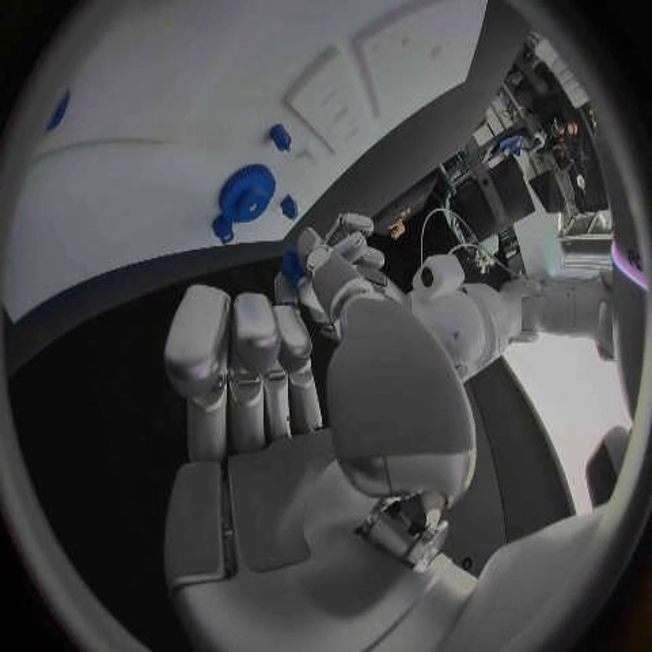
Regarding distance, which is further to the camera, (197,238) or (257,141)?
(197,238)

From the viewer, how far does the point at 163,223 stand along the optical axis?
0.393 ft

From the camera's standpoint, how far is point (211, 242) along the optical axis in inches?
7.78

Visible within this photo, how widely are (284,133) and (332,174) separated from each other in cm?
13.6

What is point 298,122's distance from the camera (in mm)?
124

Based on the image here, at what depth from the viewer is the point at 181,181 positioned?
0.335ft

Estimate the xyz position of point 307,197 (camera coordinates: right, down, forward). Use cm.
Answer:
(-2.0, -15.8, 25.6)

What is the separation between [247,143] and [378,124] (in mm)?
165

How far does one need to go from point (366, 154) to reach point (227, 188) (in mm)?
211

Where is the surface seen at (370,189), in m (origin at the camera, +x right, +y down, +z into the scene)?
(0.113, -0.250, 0.368)

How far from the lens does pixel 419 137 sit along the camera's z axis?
24.3 centimetres

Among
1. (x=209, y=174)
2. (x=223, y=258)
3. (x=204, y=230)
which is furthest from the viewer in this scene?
(x=223, y=258)

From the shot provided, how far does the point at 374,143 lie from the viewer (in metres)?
0.208

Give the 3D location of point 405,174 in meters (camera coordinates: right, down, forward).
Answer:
(0.219, -0.314, 0.385)

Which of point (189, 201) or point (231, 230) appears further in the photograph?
point (231, 230)

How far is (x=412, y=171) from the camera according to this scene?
1.268 ft

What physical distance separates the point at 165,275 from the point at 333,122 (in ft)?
0.786

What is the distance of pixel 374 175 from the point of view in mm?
314

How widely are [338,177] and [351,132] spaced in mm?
86

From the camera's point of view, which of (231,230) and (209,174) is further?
(231,230)

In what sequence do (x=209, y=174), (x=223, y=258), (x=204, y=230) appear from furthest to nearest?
(x=223, y=258), (x=204, y=230), (x=209, y=174)

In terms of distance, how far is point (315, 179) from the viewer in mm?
226

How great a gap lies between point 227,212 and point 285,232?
170mm
